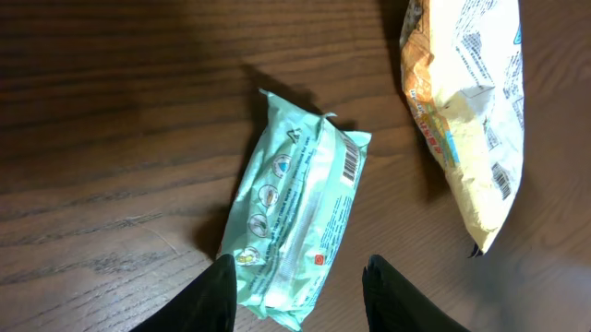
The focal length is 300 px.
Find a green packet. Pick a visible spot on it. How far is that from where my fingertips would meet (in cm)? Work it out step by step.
Where the fingertips would meet: pixel (294, 272), depth ≈ 9.5 cm
Green packet: pixel (290, 211), depth ≈ 15.4 cm
Ahead = object depth − fingertip depth = 15.4 − 9.5 = 5.9 cm
Right of the fingertips ≈ -0.3 cm
Down from the fingertips ≈ -1.1 cm
Total distance = √(ahead² + right² + down²) = √(5.9² + (-0.3)² + (-1.1)²) = 6.0 cm
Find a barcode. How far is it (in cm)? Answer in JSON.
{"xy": [500, 175], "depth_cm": 21.4}
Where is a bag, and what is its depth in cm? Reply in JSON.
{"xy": [460, 38], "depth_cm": 18.3}
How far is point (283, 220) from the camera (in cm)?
15.3
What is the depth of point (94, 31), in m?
0.128
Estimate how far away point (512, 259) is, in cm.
34.9
